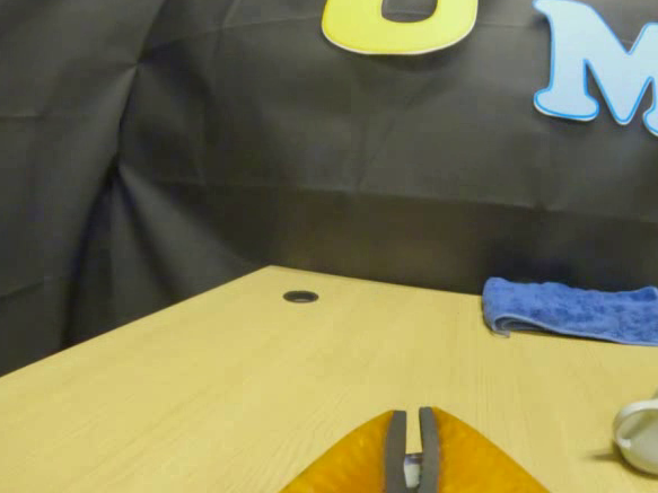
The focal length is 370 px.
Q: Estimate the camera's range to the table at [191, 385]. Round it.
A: I'd estimate 0.31 m.
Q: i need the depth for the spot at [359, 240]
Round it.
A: Estimated at 0.70 m.
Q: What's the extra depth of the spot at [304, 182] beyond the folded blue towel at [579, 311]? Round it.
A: About 0.22 m further away.
